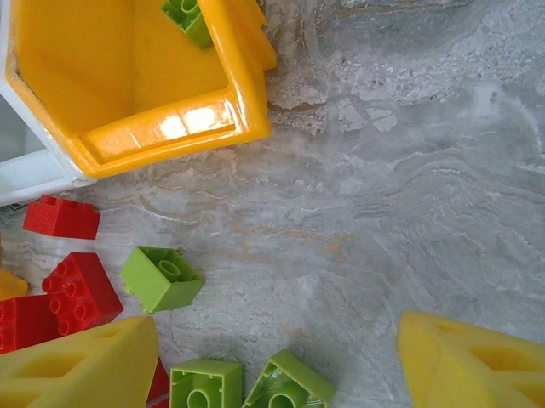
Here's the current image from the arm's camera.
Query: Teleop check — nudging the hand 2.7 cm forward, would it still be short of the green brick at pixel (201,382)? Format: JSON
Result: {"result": true}
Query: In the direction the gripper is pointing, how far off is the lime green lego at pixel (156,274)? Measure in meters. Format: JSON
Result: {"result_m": 0.070}
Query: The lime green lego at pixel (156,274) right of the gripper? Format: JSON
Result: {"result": false}
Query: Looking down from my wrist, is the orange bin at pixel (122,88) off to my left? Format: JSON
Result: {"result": true}
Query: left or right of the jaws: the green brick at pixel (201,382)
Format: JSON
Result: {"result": "left"}
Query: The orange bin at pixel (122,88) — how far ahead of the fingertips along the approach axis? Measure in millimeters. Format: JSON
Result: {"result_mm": 171}
